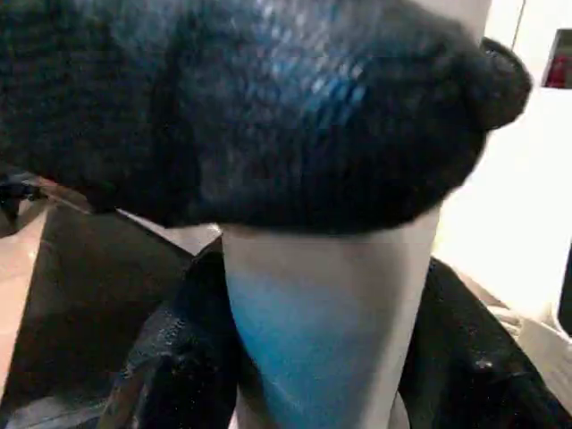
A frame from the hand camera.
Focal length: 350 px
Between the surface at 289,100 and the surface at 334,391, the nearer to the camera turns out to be the surface at 289,100.
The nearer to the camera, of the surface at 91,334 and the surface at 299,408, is the surface at 299,408.
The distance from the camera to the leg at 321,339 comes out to 2.5 inches.
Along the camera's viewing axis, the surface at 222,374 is 2.6 inches out.
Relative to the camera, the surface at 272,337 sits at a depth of 2.6 inches.
